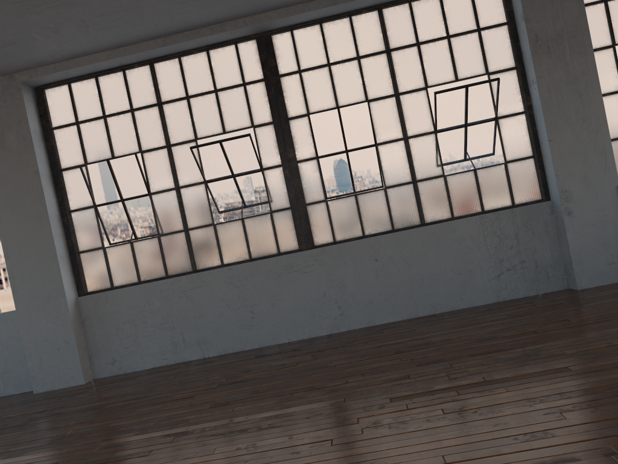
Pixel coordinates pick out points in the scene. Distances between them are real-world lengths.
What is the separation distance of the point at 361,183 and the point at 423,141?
0.76 meters

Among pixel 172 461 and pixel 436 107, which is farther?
pixel 436 107

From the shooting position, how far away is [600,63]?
5278 millimetres

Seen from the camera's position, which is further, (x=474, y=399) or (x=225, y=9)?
(x=225, y=9)

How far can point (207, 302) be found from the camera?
558 cm

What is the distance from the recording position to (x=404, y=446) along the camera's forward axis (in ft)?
7.97

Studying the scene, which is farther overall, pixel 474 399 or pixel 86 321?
pixel 86 321

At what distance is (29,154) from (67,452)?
11.0 ft

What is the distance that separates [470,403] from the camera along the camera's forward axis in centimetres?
279

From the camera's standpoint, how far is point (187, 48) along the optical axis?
5.51 meters

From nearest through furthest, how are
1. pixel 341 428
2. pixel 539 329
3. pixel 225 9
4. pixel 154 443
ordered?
pixel 341 428
pixel 154 443
pixel 539 329
pixel 225 9

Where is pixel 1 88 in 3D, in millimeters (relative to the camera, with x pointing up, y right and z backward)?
(1620, -3149, -5478)

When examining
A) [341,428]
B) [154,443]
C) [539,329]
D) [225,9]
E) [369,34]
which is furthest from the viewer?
[369,34]

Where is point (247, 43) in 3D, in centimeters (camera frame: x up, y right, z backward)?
(210, -63, -553)

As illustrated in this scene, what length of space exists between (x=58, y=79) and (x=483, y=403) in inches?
205

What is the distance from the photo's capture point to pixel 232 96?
5.56 m

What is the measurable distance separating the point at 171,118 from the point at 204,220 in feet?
3.70

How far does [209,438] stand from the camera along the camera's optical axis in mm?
3078

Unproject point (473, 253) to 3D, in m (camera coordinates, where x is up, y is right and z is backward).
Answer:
(-0.07, 1.65, -5.36)

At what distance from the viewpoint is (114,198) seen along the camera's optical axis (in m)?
5.68

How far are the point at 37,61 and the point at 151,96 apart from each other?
112cm

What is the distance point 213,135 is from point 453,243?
2703 millimetres

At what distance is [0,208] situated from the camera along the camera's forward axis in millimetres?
5522
